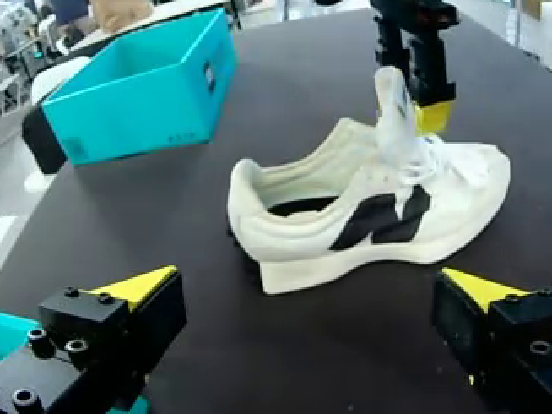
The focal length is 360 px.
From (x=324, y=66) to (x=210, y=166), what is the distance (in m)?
0.347

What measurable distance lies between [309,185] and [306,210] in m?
0.029

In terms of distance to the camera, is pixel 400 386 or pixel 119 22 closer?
pixel 400 386

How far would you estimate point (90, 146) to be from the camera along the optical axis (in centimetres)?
58.3

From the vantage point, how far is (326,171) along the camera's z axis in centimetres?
33.2

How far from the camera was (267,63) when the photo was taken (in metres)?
0.773

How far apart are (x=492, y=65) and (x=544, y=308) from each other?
0.677 m

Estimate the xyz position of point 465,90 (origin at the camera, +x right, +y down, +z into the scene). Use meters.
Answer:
(0.318, -0.187, 0.516)

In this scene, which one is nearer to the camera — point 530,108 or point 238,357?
point 238,357

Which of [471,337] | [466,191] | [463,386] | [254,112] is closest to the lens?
[471,337]

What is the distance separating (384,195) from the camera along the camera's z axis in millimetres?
283

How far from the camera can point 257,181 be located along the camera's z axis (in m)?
0.320

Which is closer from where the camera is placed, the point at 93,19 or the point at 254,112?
the point at 254,112

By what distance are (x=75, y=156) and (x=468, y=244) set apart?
25.59 inches

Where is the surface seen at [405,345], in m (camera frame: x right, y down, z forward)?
(0.103, 0.120, 0.270)

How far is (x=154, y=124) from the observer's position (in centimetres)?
55.0

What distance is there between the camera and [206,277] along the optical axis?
1.222 feet

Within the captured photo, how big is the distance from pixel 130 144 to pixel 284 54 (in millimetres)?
433

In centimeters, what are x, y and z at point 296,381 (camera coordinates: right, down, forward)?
(1.3, 14.6, 27.2)

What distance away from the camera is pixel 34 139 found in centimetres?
134.6

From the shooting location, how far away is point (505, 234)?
0.311 meters

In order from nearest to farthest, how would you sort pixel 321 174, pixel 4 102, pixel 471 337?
pixel 471 337 → pixel 321 174 → pixel 4 102

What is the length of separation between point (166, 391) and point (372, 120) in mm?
448
